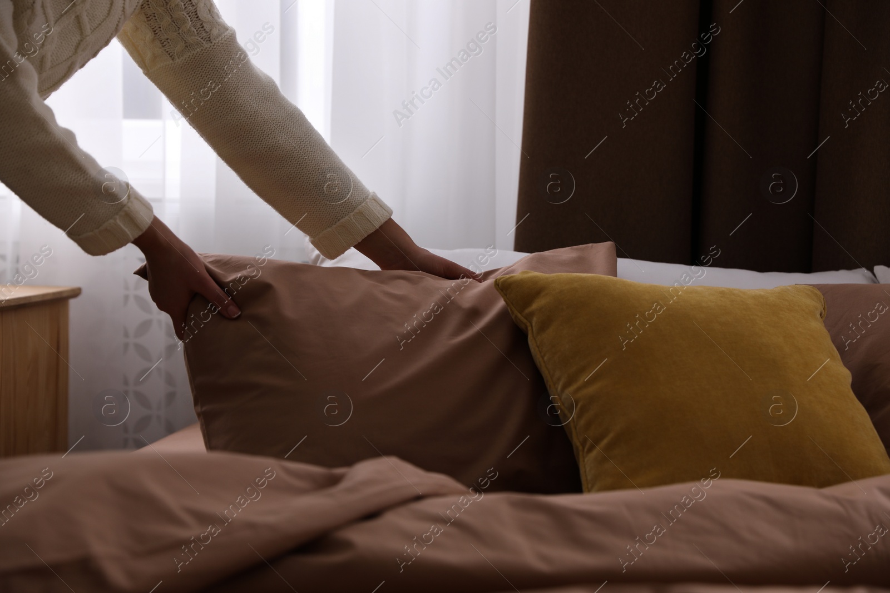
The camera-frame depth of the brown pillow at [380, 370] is 125 cm.
